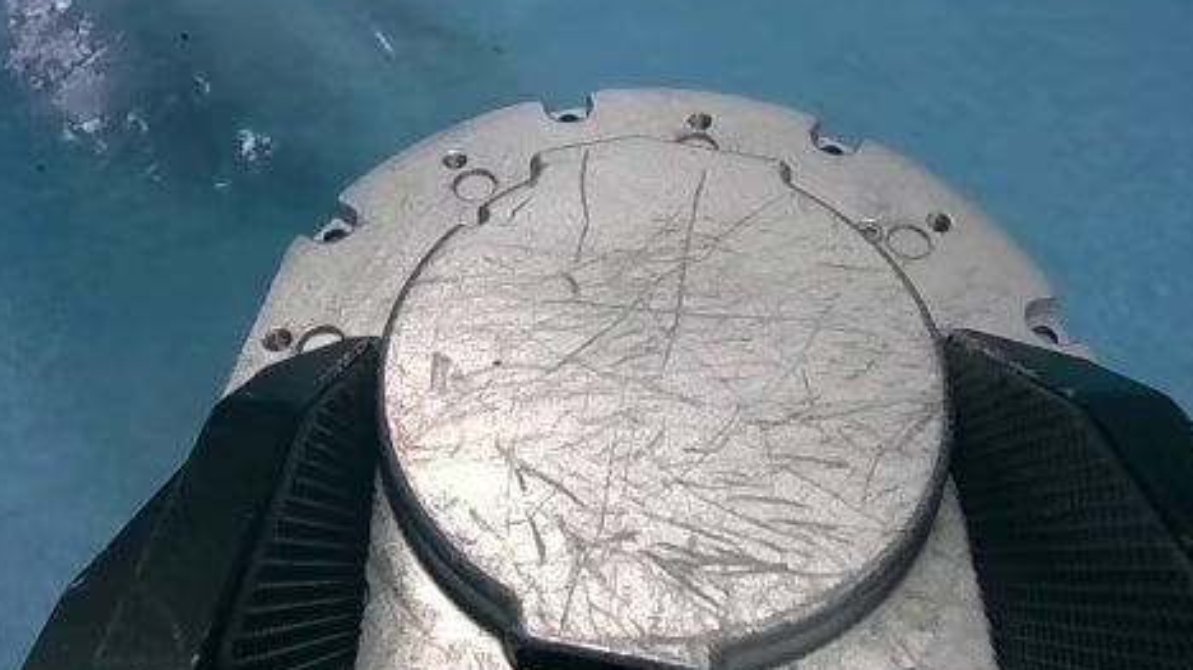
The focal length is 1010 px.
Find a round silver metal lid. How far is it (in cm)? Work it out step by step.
Pixel: (664, 380)
Edge pixels: (483, 207), (843, 627)
Span in the image = sqrt((843 - 483)^2 + (627 - 207)^2) = 553 px
True span ≈ 5.7 cm
Distance from the camera = focal length * true span / span in the image = 1010 * 5.7 / 553 = 10.4 cm
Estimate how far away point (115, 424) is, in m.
0.149
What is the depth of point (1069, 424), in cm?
7.8
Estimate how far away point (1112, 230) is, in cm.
17.3
